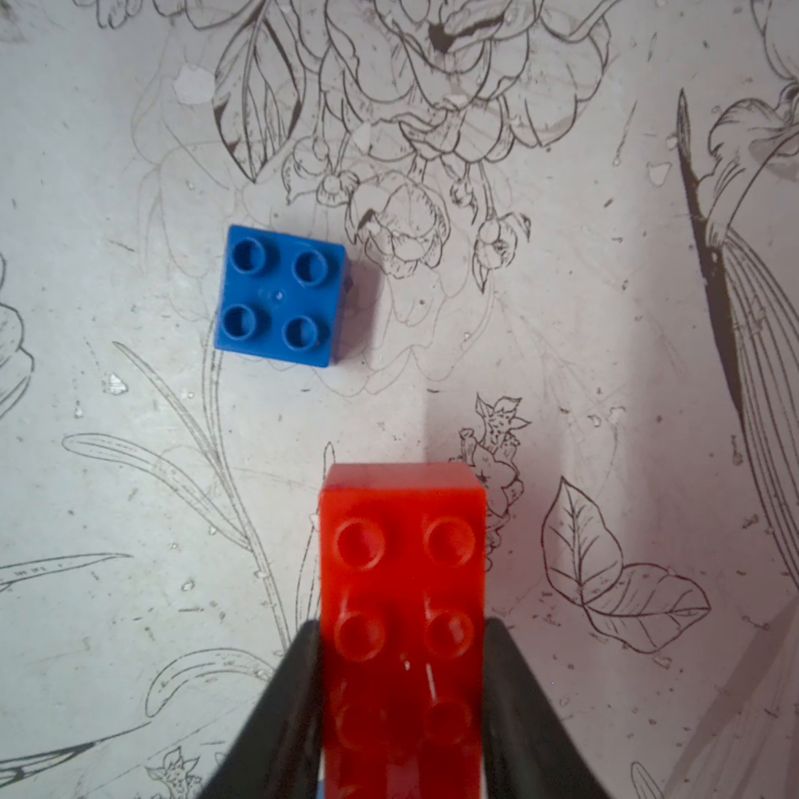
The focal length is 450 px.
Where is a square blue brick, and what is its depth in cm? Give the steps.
Position in the image: (285, 273)
Edges: (222, 287), (339, 306)
Size in pixels = sqrt((339 - 222)^2 + (306 - 287)^2) = 119 px
True size: about 3.1 cm
Depth = focal length * true size / size in pixels = 450 * 3.1 / 119 = 11.7 cm
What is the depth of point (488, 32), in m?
0.135
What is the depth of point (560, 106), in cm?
13.7
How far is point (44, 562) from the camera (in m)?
0.143
